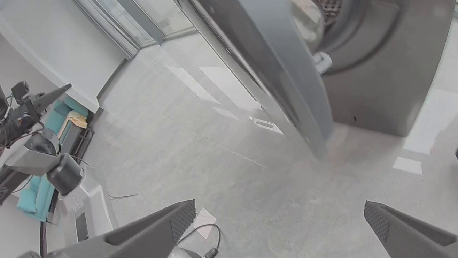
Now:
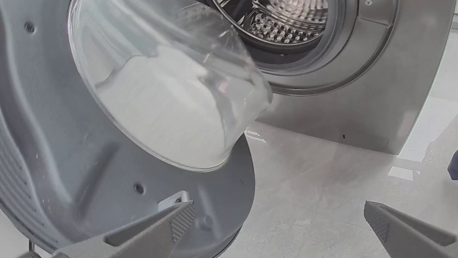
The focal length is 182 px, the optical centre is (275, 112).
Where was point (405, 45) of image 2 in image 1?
[413, 27]
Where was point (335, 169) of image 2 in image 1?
[346, 151]
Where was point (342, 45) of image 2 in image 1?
[356, 27]
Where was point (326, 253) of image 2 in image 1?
[335, 231]
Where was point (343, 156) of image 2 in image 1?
[354, 139]
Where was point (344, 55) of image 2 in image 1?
[357, 36]
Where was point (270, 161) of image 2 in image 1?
[282, 143]
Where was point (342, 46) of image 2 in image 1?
[355, 28]
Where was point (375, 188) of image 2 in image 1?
[384, 169]
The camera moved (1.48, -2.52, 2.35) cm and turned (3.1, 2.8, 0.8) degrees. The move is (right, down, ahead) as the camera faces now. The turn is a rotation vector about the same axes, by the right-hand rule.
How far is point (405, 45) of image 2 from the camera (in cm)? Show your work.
Match in image 1: (413, 27)
Lens distortion: too large to triangulate
Depth by eye: about 20.3 cm
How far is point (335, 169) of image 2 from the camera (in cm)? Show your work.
Match in image 1: (346, 151)
Lens distortion: small
Corrected for the turn = (346, 151) rotated by (-3.1, -2.8, -0.8) degrees = (337, 160)
Disparity in y = 160 - 169 = -9 px, too small to triangulate
Depth by eye: about 52.2 cm
